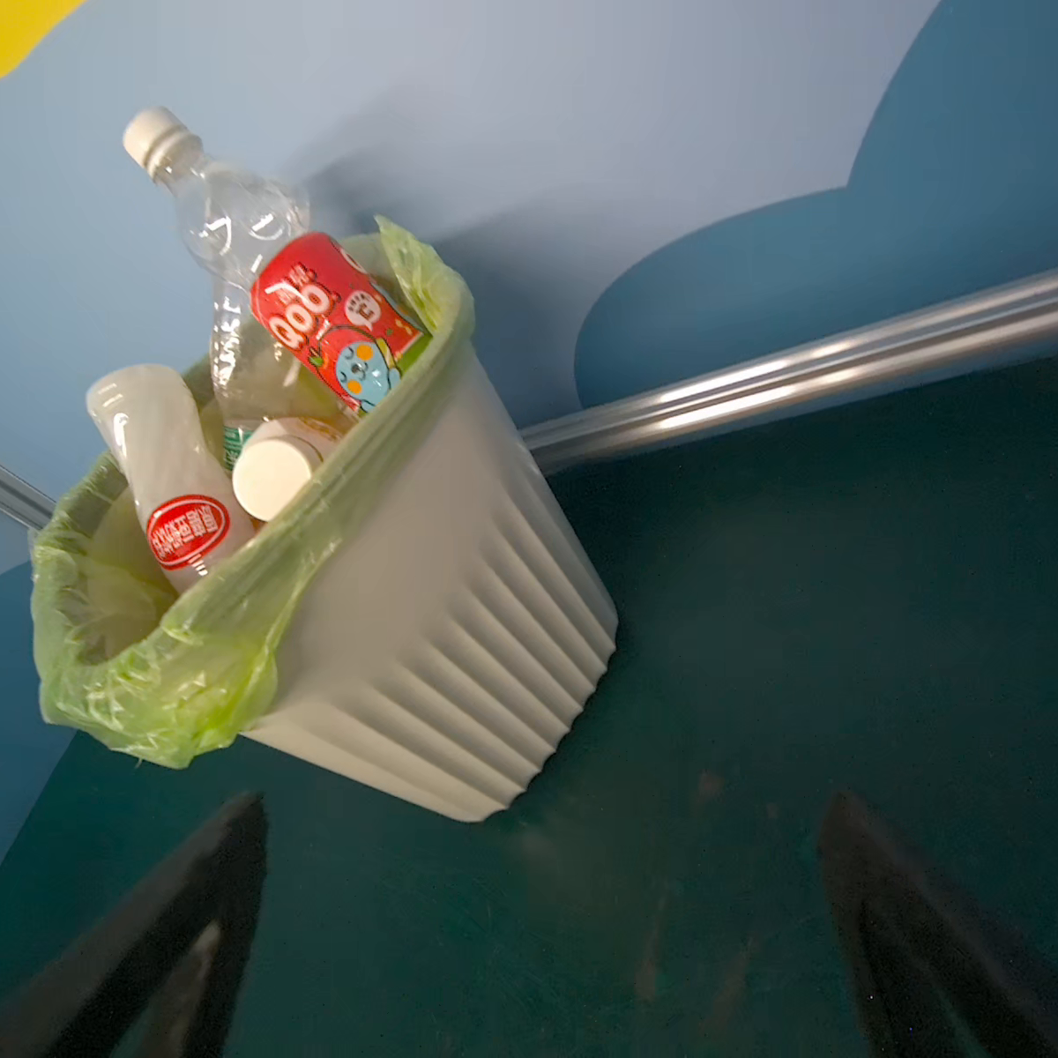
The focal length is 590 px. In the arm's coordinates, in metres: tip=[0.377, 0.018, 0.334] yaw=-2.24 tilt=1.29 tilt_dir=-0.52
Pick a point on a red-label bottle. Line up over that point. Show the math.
Red-label bottle: at (332, 311)
Going straight down, the gripper lands at: (814, 1028)
Gap right in the picture ≈ -0.119 m
Gap up in the picture ≈ 0.252 m
Picture right, in the arm's axes = (cos(yaw), sin(yaw)) = (cos(-2.24), sin(-2.24)) = (-0.620, -0.784)
Picture up, in the arm's axes = (-sin(yaw), cos(yaw)) = (0.784, -0.620)
Move = gap right * picture right + gap up * picture up = -0.119 * (-0.620, -0.784) + 0.252 * (0.784, -0.620) = (0.271, -0.063) m
New position = tip + move = (0.377, 0.018) + (0.271, -0.063) = (0.648, -0.045) m
Distance to move = sqrt(0.271^2 + (-0.063)^2) = 0.278 m
Lined up before the move (within 0.02 m)? 0.278 >= 0.02, so no
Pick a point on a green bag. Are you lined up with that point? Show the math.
Green bag: at (141, 677)
Going straight down, the gripper lands at: (814, 1028)
Gap right in the picture ≈ -0.168 m
Gap up in the picture ≈ 0.075 m
Picture right, in the arm's axes = (cos(yaw), sin(yaw)) = (cos(-2.24), sin(-2.24)) = (-0.620, -0.784)
Picture up, in the arm's axes = (-sin(yaw), cos(yaw)) = (0.784, -0.620)
Move = gap right * picture right + gap up * picture up = -0.168 * (-0.620, -0.784) + 0.075 * (0.784, -0.620) = (0.163, 0.085) m
New position = tip + move = (0.377, 0.018) + (0.163, 0.085) = (0.540, 0.103) m
Distance to move = sqrt(0.163^2 + 0.085^2) = 0.184 m
Lined up (within 0.02 m)? 0.184 >= 0.02, so no
